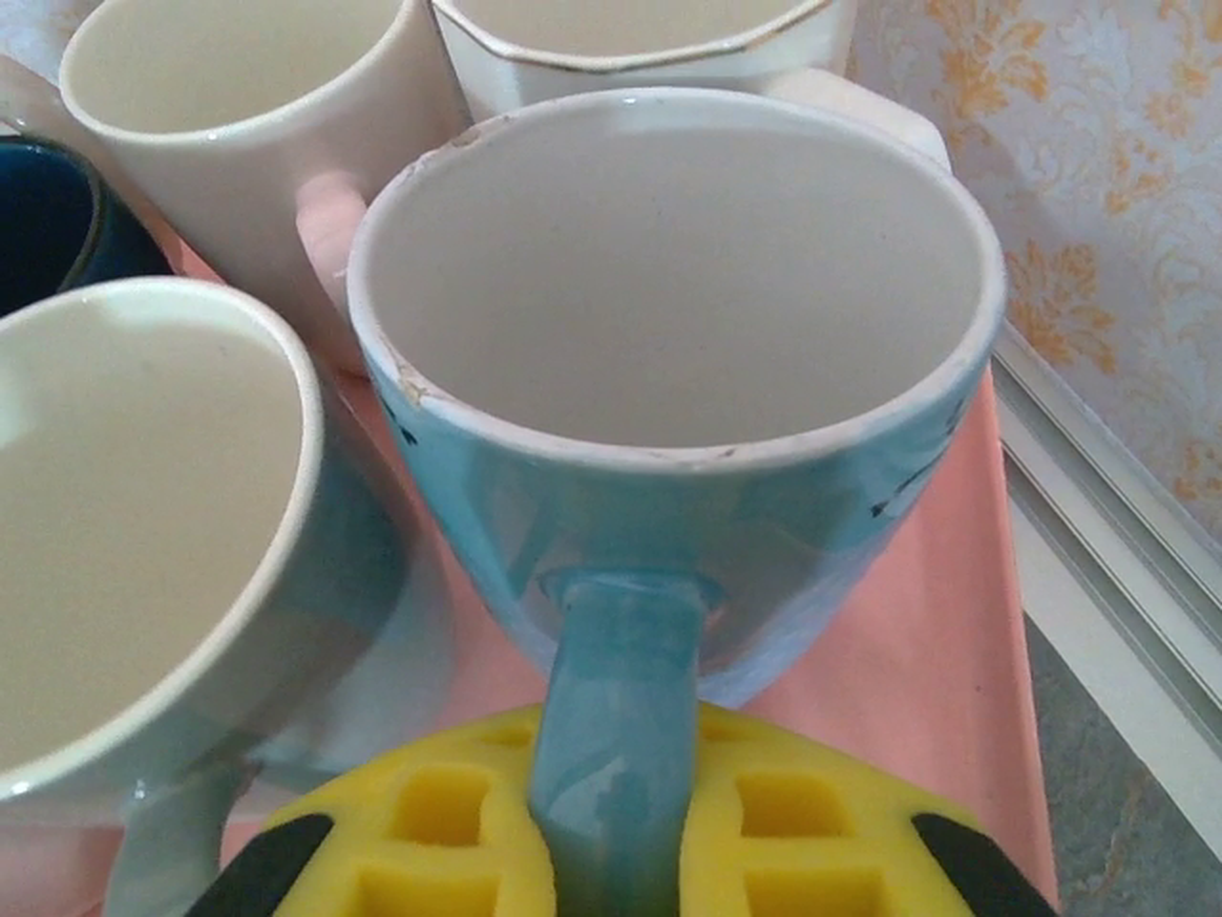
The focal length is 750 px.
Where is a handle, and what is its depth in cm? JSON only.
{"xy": [613, 772], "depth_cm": 6.4}
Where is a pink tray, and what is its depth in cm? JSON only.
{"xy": [913, 682], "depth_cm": 17.4}
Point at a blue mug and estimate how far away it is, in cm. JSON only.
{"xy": [44, 205], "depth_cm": 18.2}
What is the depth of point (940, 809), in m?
0.07
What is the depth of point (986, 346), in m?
0.08
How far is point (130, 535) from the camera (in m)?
0.14
